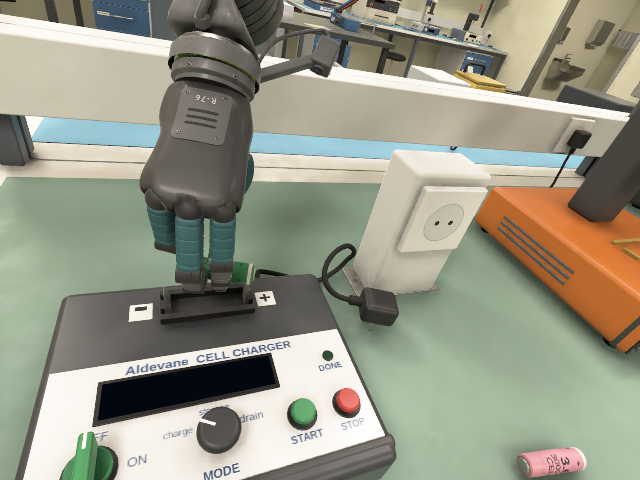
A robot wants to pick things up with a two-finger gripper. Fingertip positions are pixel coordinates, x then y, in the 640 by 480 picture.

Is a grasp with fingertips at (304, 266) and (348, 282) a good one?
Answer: Yes

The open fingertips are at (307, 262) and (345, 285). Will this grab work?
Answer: Yes

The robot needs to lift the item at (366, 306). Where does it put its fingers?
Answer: [[316, 266], [341, 285]]

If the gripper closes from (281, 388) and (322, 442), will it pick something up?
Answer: Yes

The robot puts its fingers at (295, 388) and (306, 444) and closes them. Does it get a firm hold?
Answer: Yes

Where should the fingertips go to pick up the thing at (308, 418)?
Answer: [[275, 404], [327, 425]]

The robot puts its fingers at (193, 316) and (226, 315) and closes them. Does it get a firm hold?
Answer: No

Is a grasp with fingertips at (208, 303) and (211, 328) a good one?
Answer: Yes

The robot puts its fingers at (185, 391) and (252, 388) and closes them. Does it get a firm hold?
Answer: No

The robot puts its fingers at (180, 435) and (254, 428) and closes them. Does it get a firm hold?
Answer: Yes

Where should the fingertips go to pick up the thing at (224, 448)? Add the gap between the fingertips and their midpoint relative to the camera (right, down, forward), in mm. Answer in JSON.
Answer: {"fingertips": [[177, 442], [255, 436]], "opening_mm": 50, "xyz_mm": [-68, 132, 233]}

